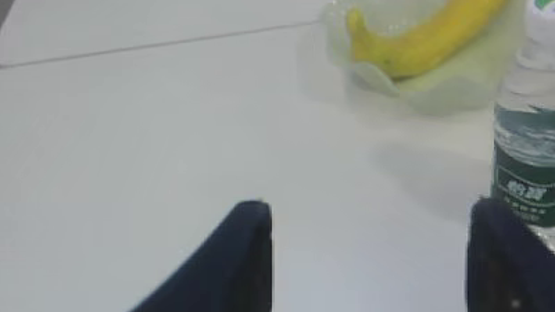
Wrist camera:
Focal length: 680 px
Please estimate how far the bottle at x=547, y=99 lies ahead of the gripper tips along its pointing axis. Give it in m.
0.249 meters.

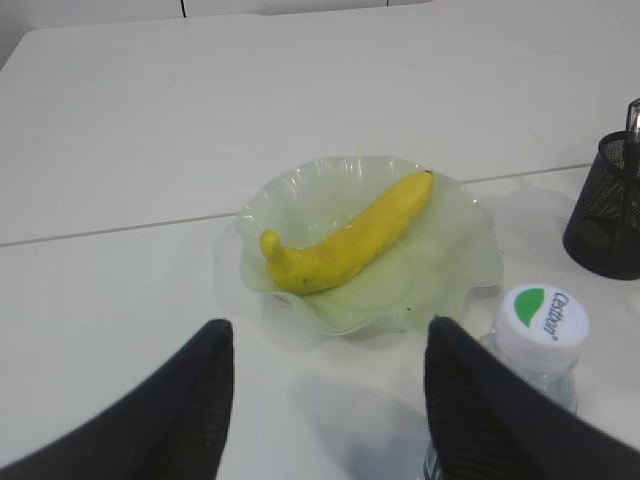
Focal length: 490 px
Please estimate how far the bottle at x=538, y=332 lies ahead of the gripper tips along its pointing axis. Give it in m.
0.054 meters.

